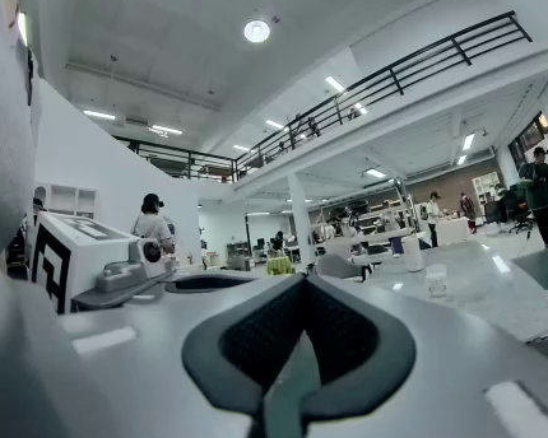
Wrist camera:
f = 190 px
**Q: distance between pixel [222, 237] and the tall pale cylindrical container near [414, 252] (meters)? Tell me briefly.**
Going straight from pixel [222, 237] to the tall pale cylindrical container near [414, 252] covers 6.11 metres.

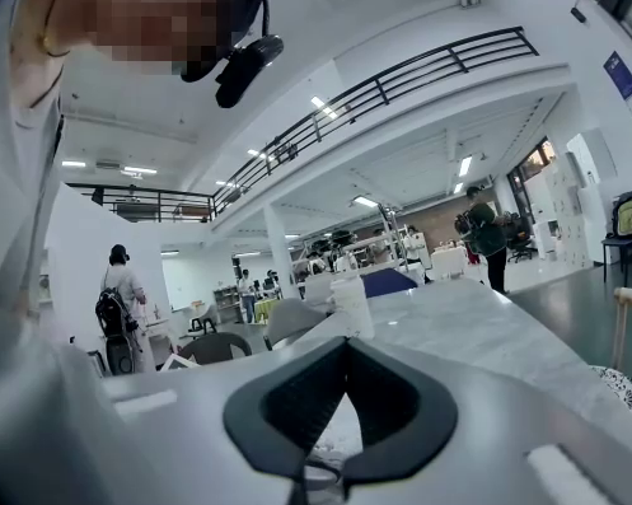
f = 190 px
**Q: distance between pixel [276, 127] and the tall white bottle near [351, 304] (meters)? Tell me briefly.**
Going straight from pixel [276, 127] to the tall white bottle near [351, 304] covers 6.70 metres.

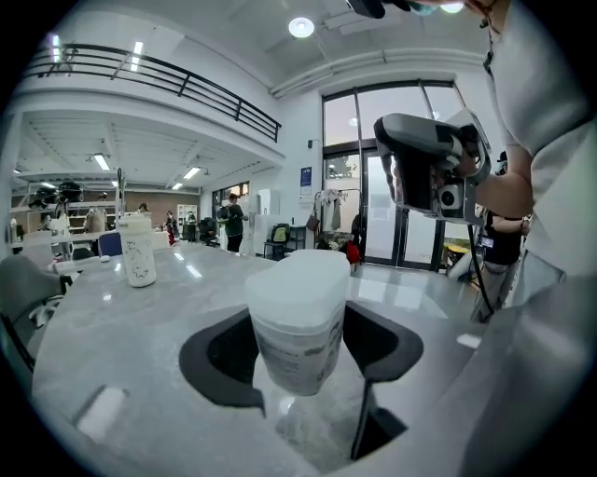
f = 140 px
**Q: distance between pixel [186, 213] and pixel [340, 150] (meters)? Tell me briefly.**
Going straight from pixel [186, 213] to pixel [340, 150] covers 6.51 metres.

